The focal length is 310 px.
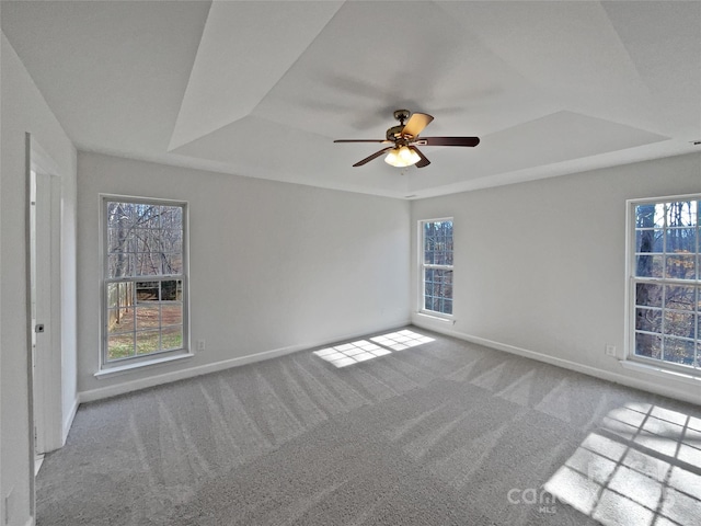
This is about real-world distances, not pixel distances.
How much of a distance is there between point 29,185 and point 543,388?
4427 mm

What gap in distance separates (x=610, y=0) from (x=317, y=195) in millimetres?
3503

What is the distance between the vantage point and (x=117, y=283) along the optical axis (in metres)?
3.16

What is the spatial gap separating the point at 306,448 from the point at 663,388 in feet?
11.8

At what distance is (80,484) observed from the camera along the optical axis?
6.30 ft

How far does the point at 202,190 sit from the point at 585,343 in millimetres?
4858

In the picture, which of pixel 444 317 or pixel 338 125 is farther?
pixel 444 317

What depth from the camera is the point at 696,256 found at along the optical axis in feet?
9.84

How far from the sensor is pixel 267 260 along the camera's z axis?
4.04 meters

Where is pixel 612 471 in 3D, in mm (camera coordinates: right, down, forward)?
(1745, 1388, 2039)

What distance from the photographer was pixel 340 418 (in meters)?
2.68

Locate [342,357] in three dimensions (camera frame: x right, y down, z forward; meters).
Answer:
(-0.11, 1.27, 4.11)

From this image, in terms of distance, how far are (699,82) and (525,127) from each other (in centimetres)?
127

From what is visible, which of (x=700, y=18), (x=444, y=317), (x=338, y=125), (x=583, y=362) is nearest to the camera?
(x=700, y=18)

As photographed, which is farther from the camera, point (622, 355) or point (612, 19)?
point (622, 355)

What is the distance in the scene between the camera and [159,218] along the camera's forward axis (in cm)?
334

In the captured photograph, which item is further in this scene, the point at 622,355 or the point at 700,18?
the point at 622,355

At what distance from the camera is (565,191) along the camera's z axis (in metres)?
3.78

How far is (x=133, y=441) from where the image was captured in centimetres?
236

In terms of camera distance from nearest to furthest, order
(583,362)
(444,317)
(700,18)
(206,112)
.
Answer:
1. (700,18)
2. (206,112)
3. (583,362)
4. (444,317)

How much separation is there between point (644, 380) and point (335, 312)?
12.1 ft

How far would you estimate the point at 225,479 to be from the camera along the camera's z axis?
196 cm

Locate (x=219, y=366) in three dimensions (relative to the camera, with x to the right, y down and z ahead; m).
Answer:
(-1.57, 1.24, 3.67)
